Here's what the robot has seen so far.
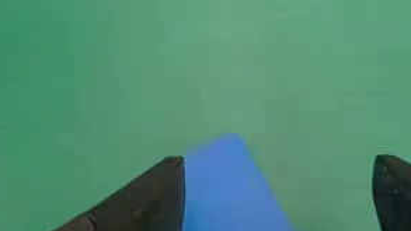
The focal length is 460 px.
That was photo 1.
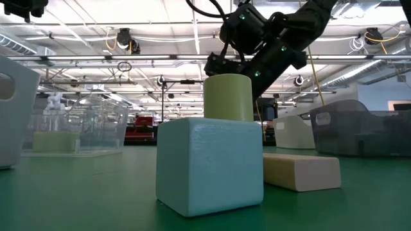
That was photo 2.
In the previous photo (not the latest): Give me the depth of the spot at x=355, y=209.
0.143 metres
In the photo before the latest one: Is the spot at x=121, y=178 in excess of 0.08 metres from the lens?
yes
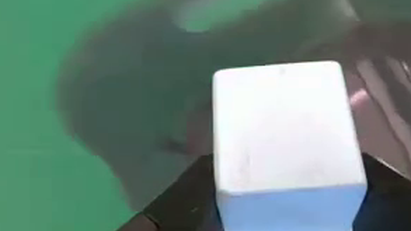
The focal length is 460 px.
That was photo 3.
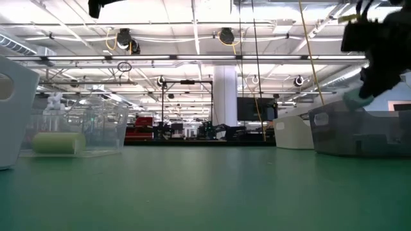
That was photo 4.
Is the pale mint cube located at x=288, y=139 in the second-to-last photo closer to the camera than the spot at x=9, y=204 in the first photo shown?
yes
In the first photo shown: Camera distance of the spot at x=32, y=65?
0.163 metres
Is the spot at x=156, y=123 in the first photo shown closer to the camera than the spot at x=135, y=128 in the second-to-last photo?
yes
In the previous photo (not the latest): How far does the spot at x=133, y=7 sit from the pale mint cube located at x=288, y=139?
0.157 metres
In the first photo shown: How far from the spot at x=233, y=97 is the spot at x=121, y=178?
0.046 metres
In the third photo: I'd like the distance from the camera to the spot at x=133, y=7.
0.229 metres
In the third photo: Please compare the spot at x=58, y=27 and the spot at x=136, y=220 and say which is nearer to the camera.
the spot at x=136, y=220
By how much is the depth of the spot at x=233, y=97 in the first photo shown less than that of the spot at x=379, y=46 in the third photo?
0.033 metres
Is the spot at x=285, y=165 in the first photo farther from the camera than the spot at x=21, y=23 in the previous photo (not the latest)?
no
